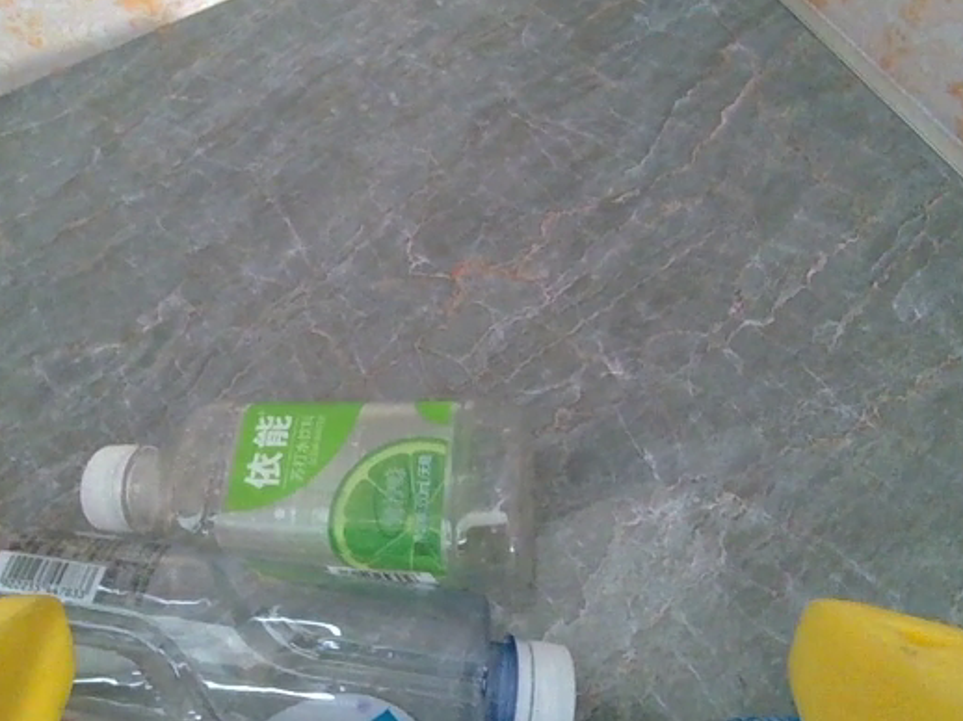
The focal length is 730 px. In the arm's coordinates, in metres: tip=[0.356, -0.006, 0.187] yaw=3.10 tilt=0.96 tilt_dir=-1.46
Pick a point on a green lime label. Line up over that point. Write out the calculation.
Green lime label: pixel (339, 504)
Going straight down, the gripper lands at: (528, 694)
Offset right in the image ≈ -0.054 m
Offset up in the image ≈ 0.055 m
Image right, in the arm's axes = (cos(yaw), sin(yaw)) = (cos(3.10), sin(3.10)) = (-0.999, 0.042)
Image up, in the arm's axes = (-sin(yaw), cos(yaw)) = (-0.042, -0.999)
Move = offset right × image right + offset up × image up = -0.054 × (-0.999, 0.042) + 0.055 × (-0.042, -0.999) = (0.052, -0.057) m
New position = tip + move = (0.356, -0.006) + (0.052, -0.057) = (0.408, -0.063) m
Length of the move = √(0.052² + (-0.057)²) = 0.077 m
Lined up already (within 0.02 m)? 0.077 ≥ 0.02, so no
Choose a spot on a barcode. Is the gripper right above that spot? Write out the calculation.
Barcode: pixel (47, 573)
Going straight down, the gripper lands at: (528, 694)
Offset right in the image ≈ -0.131 m
Offset up in the image ≈ 0.031 m
Image right, in the arm's axes = (cos(yaw), sin(yaw)) = (cos(3.10), sin(3.10)) = (-0.999, 0.042)
Image up, in the arm's axes = (-sin(yaw), cos(yaw)) = (-0.042, -0.999)
Move = offset right × image right + offset up × image up = -0.131 × (-0.999, 0.042) + 0.031 × (-0.042, -0.999) = (0.130, -0.036) m
New position = tip + move = (0.356, -0.006) + (0.130, -0.036) = (0.486, -0.042) m
Length of the move = √(0.130² + (-0.036)²) = 0.135 m
Lined up (within 0.02 m)? 0.135 ≥ 0.02, so no
